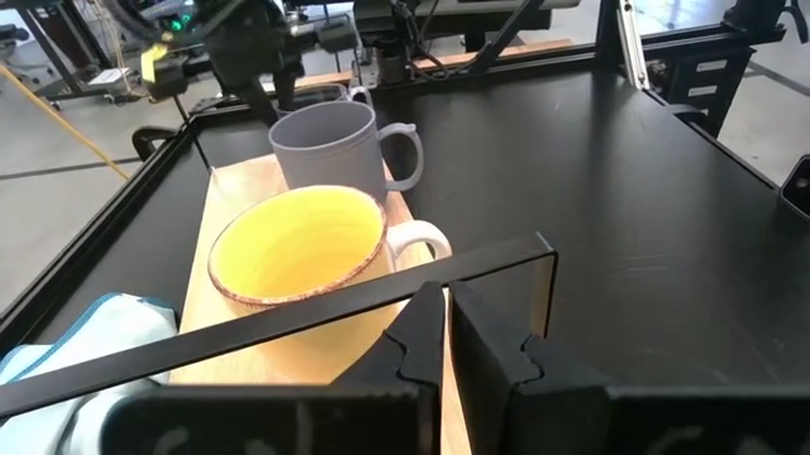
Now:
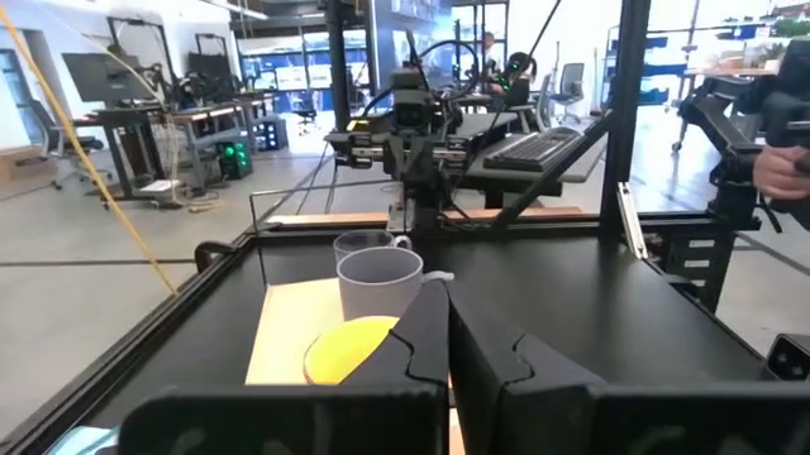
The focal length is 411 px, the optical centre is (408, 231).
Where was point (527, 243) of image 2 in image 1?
[510, 87]
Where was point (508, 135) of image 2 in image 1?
out of view
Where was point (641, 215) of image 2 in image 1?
[643, 38]
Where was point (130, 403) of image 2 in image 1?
[77, 315]
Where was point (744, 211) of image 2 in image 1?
[769, 18]
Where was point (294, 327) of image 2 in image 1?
[241, 213]
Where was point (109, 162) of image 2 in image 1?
[42, 55]
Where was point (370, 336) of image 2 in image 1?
[300, 215]
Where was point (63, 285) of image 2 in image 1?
[38, 196]
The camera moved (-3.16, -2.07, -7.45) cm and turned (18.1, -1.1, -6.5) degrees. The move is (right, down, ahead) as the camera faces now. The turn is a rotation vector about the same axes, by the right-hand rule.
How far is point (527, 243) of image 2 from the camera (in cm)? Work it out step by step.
In image 1: (510, 87)
Lens distortion: small
Without the rotation = (510, 87) rotated by (-18.1, 1.1, 6.5) degrees = (521, 234)
Shift in y = 234 - 243 = -9 px, too small to triangulate
Estimated depth ~ 78.1 cm
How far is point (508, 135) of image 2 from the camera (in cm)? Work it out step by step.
In image 1: out of view, so can't triangulate
Estimated depth ~ 154.4 cm
